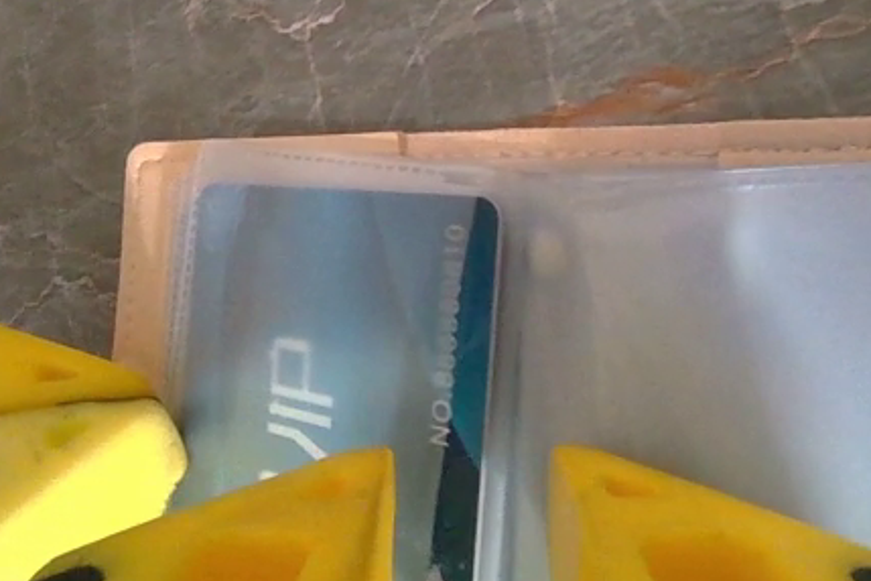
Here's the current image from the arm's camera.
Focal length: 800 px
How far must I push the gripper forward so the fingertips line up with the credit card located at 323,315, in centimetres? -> 2.6 centimetres
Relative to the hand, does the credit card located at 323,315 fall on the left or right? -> left
